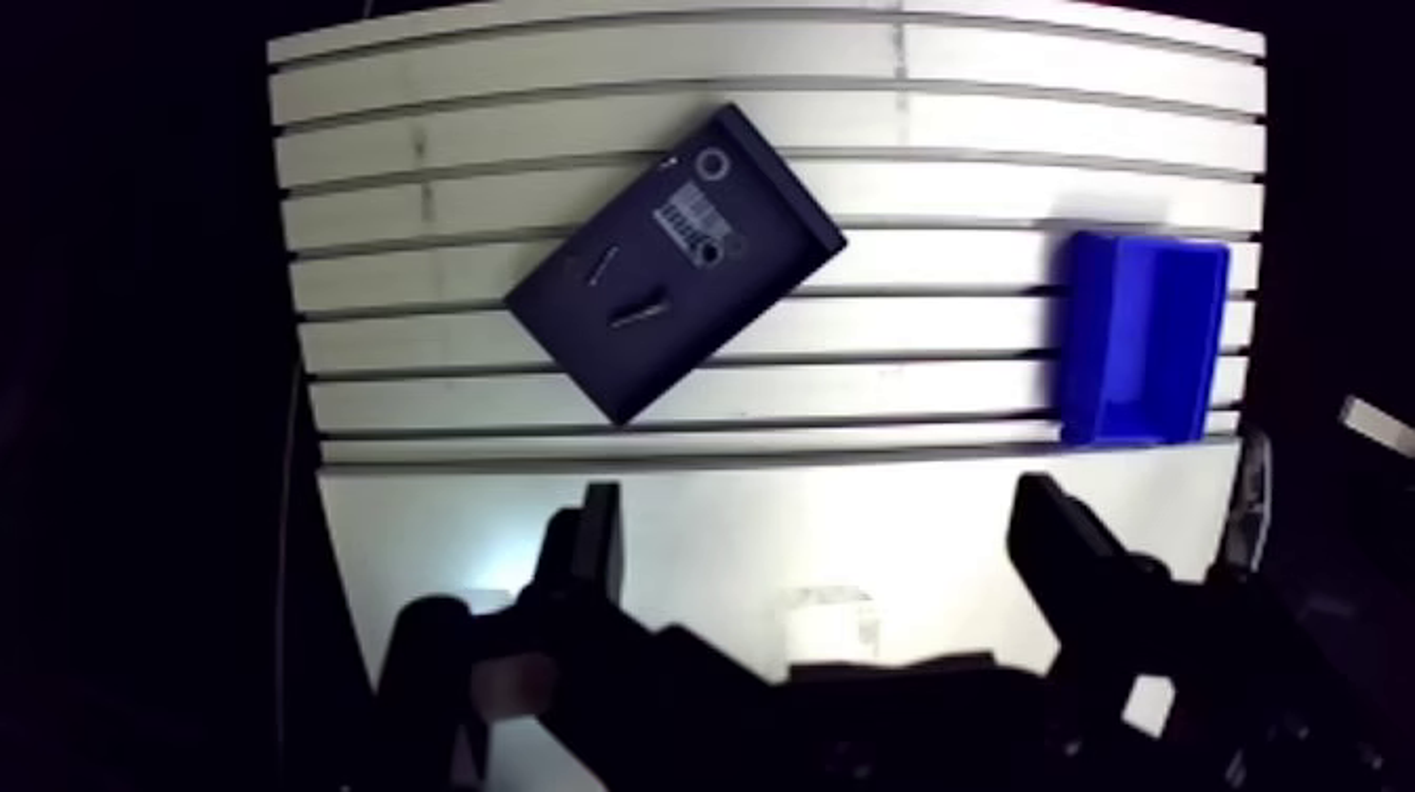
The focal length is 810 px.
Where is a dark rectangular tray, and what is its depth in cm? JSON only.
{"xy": [773, 207], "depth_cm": 55.1}
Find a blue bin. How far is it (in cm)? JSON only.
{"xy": [1140, 338], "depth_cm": 57.2}
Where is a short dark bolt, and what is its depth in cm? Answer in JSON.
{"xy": [641, 317], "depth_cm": 56.8}
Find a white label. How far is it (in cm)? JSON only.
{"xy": [702, 209], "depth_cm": 55.2}
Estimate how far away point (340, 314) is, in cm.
59.3
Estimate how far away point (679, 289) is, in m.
0.571
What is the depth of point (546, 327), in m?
0.582
